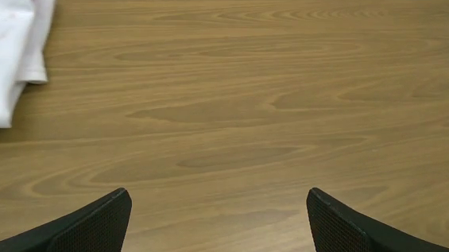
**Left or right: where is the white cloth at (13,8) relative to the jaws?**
left

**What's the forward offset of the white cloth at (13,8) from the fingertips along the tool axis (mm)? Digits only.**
282

